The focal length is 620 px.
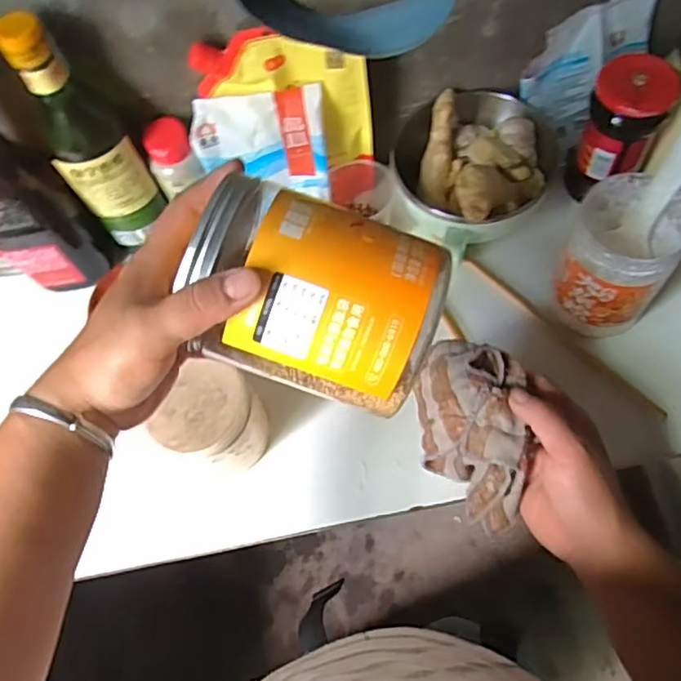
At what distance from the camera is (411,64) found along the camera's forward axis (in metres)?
0.553

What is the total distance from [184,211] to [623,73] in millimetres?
400

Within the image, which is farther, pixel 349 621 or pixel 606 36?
pixel 349 621

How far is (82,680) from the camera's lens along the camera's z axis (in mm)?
1049

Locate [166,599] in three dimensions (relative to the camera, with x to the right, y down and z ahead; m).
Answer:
(-0.331, 0.494, 1.175)

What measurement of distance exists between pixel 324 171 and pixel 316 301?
1.048 feet

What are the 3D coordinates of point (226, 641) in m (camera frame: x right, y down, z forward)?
(-0.221, 0.585, 1.198)

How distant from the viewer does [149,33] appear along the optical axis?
1.589 feet

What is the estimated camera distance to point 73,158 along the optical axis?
523 millimetres

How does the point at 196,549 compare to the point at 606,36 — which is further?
the point at 606,36

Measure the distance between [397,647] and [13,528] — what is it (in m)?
0.215

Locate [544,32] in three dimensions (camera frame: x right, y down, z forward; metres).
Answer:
(0.180, -0.272, 0.545)

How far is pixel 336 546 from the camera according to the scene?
1.279 m

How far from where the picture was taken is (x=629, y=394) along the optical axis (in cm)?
54.3

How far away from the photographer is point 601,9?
53.5cm

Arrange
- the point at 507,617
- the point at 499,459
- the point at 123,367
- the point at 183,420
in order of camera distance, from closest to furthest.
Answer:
1. the point at 123,367
2. the point at 499,459
3. the point at 183,420
4. the point at 507,617

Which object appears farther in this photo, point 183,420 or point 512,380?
point 183,420

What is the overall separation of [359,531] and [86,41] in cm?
106.8

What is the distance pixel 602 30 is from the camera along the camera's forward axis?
1.801 ft

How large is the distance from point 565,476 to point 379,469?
0.597 ft

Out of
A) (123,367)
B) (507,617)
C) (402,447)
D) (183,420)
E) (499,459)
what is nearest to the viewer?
(123,367)

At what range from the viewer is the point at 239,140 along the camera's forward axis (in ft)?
1.787

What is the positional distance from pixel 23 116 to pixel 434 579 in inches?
42.81
